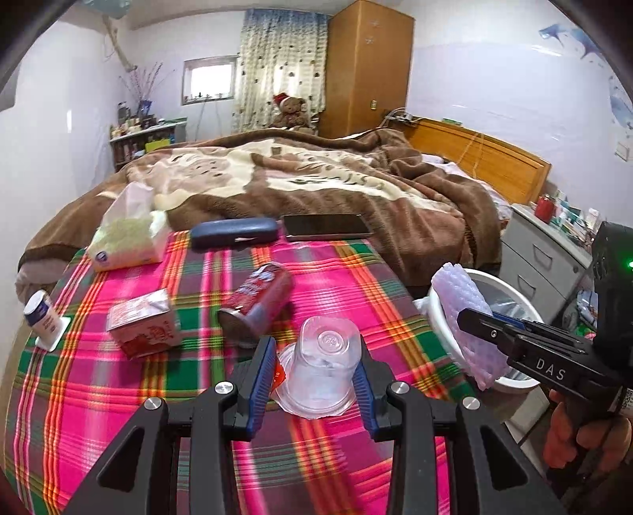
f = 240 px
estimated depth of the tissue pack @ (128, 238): 29 cm
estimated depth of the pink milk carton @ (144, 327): 18 cm
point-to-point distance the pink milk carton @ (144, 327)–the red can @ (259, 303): 12 cm
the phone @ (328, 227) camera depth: 43 cm
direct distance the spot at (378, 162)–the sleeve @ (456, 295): 127 cm
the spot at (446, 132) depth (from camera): 134 cm
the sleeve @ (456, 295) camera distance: 18 cm
